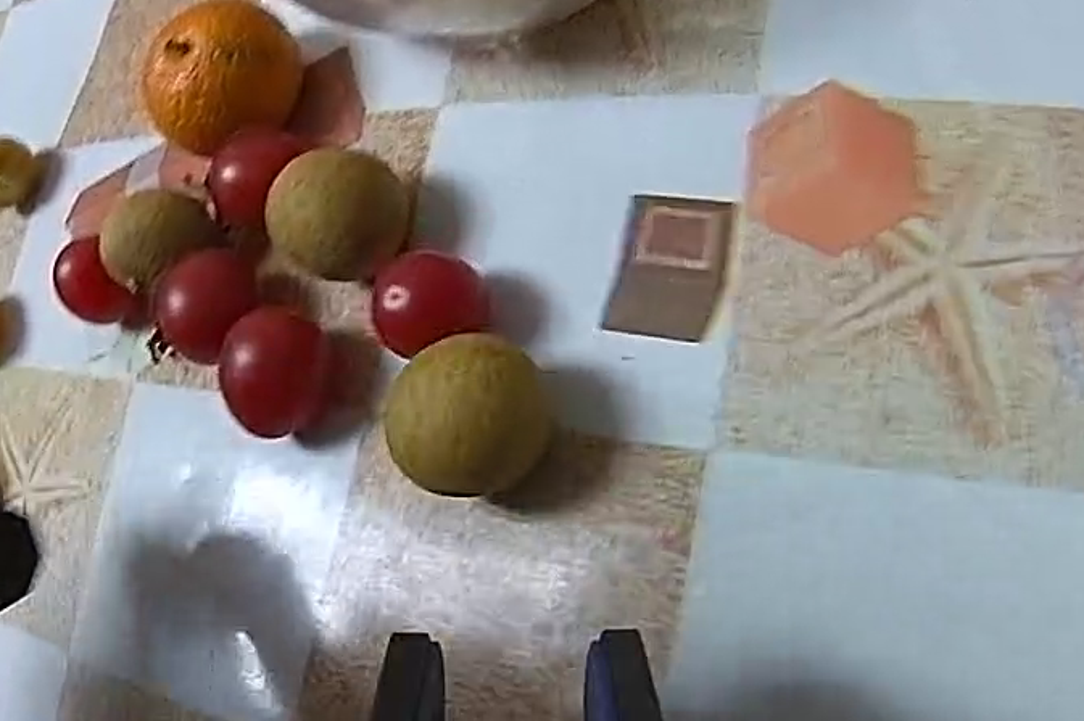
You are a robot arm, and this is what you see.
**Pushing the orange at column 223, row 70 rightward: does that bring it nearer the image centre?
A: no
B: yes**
B

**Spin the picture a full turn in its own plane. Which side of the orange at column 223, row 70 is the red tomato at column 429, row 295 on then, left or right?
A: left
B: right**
B

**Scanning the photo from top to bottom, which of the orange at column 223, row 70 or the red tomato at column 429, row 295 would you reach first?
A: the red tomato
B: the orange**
B

